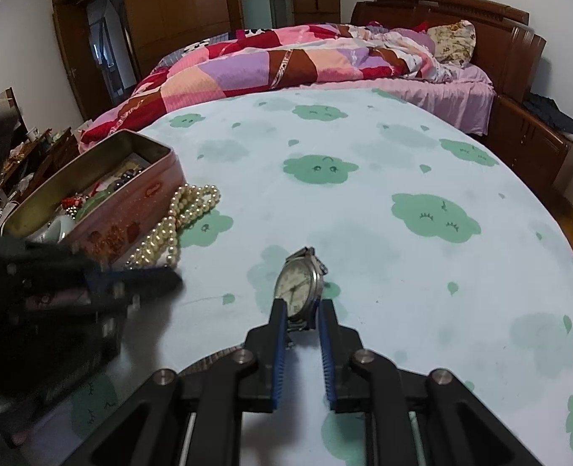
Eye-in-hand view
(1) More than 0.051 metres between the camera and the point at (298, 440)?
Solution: Yep
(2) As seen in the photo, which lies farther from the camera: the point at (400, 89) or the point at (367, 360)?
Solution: point at (400, 89)
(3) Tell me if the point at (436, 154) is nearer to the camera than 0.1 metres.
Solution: Nope
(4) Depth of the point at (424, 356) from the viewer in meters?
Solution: 0.107
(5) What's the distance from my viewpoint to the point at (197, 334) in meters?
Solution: 0.133
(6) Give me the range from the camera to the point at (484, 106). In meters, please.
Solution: 0.943
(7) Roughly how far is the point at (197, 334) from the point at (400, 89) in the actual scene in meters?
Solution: 1.102
